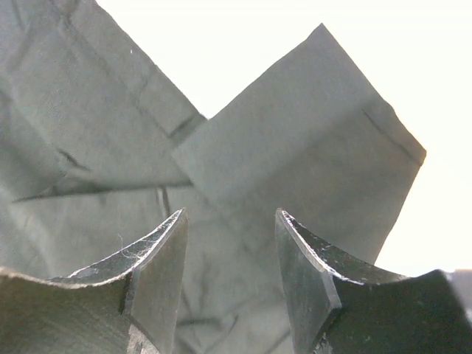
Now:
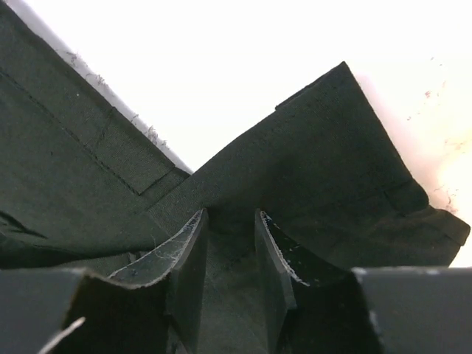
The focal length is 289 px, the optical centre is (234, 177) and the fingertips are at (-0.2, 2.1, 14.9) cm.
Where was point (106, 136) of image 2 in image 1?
[148, 85]
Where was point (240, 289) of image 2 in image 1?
[252, 229]
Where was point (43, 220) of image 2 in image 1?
[92, 157]
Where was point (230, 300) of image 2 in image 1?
[241, 237]
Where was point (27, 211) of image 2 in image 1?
[81, 148]
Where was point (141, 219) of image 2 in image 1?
[168, 159]
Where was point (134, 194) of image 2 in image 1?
[164, 135]
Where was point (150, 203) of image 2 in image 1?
[176, 145]
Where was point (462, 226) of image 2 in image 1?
[421, 149]
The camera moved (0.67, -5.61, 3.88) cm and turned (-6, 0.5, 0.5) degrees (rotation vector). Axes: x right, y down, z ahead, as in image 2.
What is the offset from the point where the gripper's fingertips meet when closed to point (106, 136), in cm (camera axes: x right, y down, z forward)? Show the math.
Same point in image 1: (148, 85)
Lens distortion: small
Without the rotation = (148, 85) rotated by (6, -0.5, -0.5) degrees = (141, 51)
Shift in y = 51 - 136 = -85 px
Pixels from centre = 51 - 177 = -126 px
Depth = (focal length * move down - pixels from centre * move ahead) / shift = (289 * (-5.61) - (-126) * 3.88) / (-85) = (-1621.29 - (-488.88)) / (-85) = -1132.41 / (-85) = 13.3 cm
Right of the camera = (x - centre x) * depth / focal length = (106 - 234) * 13.3 / 289 = -5.9 cm
Down from the camera = (y - centre y) * depth / focal length = (136 - 177) * 13.3 / 289 = -1.9 cm
From the fingertips = (right, down, depth) - fingertips = (-5.9, -1.9, 13.3) - (-0.2, 2.1, 14.9) = (-5.7, -4.0, -1.6) cm
Between the fingers? no
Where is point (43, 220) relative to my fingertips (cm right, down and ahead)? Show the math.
Same point in image 1: (92, 157)
Lens distortion: small
Without the rotation = (92, 157) rotated by (6, -0.5, -0.5) degrees = (87, 127)
Shift in y = 127 - 220 = -93 px
Pixels from centre = 127 - 177 = -50 px
Depth = (focal length * move down - pixels from centre * move ahead) / shift = (289 * (-5.61) - (-50) * 3.88) / (-93) = (-1621.29 - (-194)) / (-93) = -1427.29 / (-93) = 15.3 cm
Right of the camera = (x - centre x) * depth / focal length = (43 - 234) * 15.3 / 289 = -10.1 cm
Down from the camera = (y - centre y) * depth / focal length = (220 - 177) * 15.3 / 289 = 2.3 cm
From the fingertips = (right, down, depth) - fingertips = (-10.1, 2.3, 15.3) - (-0.2, 2.1, 14.9) = (-9.9, 0.2, 0.4) cm
Between the fingers? no
